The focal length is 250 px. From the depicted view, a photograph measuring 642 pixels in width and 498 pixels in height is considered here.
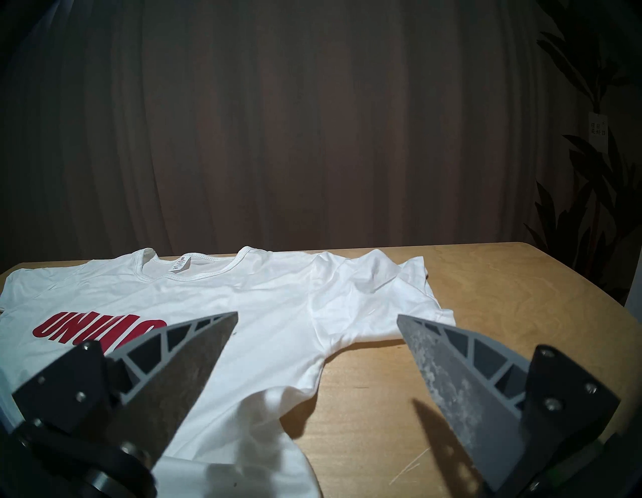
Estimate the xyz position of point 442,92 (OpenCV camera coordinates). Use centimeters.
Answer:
(45.1, -55.8, 79.8)

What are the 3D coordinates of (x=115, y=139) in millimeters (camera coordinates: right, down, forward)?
(-859, -456, 892)

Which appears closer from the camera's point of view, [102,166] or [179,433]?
[179,433]

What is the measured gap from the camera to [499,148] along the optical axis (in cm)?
84.7

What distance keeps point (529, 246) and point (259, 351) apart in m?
0.453

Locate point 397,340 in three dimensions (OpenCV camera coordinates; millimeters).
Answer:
(69, 80, 204)

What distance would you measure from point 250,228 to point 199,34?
2.583 ft

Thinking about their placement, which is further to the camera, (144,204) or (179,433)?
(144,204)

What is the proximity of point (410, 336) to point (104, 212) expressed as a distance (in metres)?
1.390

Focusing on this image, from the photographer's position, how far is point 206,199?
994 mm

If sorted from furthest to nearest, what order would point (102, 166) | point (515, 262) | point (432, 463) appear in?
point (102, 166) > point (515, 262) > point (432, 463)

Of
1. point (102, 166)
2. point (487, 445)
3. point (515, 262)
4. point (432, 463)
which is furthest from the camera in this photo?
point (102, 166)

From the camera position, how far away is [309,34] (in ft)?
2.518

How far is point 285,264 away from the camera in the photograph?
35.3 centimetres

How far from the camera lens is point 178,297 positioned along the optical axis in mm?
288

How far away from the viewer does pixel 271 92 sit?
850mm

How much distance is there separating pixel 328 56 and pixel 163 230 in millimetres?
975

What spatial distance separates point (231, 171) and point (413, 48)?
817 millimetres

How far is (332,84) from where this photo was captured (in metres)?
0.827

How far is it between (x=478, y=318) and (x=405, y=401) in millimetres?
125

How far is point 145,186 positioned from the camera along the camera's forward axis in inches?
37.60

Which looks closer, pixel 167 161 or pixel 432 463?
pixel 432 463

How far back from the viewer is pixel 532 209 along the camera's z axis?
0.920 meters
